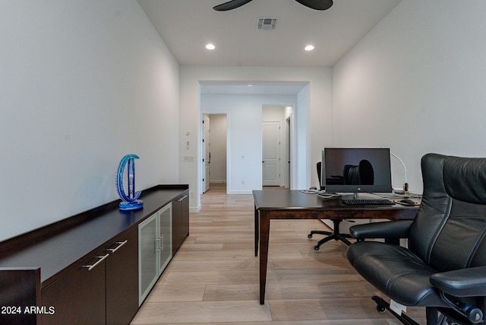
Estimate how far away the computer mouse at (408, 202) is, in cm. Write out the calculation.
Endpoints: (400, 200), (415, 204)
Real span ≈ 13.1 cm
Span in the image = sqrt((415 - 400)^2 + (204 - 200)^2) = 16 px
Focal length ≈ 210 px
Distance from the camera = focal length * real span / span in the image = 210 * 13.1 / 16 = 171.9 cm
